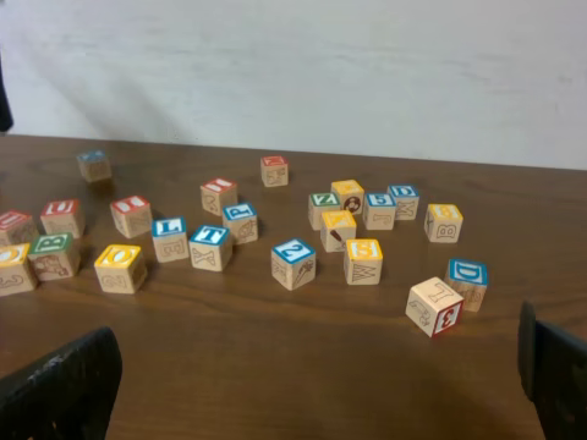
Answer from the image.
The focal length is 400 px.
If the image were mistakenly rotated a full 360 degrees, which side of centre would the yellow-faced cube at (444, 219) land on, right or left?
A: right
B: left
A: right
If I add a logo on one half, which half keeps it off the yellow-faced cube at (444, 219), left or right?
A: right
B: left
B: left
